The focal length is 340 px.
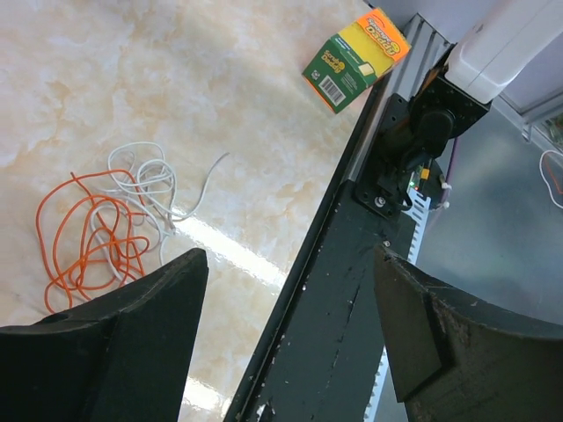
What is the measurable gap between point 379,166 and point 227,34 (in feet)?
0.814

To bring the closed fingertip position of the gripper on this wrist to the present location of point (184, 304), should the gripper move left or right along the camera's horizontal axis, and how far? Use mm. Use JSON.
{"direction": "left", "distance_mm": 36}

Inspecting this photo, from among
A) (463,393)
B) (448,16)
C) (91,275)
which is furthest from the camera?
(448,16)

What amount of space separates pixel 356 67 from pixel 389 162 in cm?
12.5

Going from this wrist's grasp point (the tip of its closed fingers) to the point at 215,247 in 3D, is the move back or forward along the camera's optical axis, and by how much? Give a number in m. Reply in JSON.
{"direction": "forward", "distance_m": 0.183}

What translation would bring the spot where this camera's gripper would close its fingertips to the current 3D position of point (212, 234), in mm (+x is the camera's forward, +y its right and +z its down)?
(185, -72, 3)

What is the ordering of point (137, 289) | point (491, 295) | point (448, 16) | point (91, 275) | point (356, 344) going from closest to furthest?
point (137, 289) → point (91, 275) → point (356, 344) → point (491, 295) → point (448, 16)

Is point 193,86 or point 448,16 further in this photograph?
point 448,16

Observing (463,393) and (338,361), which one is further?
(338,361)

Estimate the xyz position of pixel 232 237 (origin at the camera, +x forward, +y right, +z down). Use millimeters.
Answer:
(342, -53, 26)

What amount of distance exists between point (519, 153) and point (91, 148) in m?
0.675

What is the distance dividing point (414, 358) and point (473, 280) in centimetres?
43.5

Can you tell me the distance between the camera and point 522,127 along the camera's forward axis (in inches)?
25.56

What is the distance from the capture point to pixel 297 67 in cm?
44.7

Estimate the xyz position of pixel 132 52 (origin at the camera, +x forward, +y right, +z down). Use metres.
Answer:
(0.351, -0.159, -0.165)

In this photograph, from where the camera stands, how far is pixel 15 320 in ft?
0.822

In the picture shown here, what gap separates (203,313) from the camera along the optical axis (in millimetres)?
310

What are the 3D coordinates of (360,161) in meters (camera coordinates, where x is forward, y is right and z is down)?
(0.439, 0.095, -0.064)

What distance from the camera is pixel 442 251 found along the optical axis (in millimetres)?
459

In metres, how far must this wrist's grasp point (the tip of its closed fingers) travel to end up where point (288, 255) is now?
0.216

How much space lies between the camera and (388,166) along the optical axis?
443 mm

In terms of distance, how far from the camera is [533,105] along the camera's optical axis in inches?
25.46

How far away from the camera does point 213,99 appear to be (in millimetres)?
378

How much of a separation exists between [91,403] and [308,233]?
32.3 cm

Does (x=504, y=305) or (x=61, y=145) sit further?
(x=504, y=305)

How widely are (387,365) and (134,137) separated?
1.159 feet

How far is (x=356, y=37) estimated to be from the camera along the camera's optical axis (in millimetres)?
409
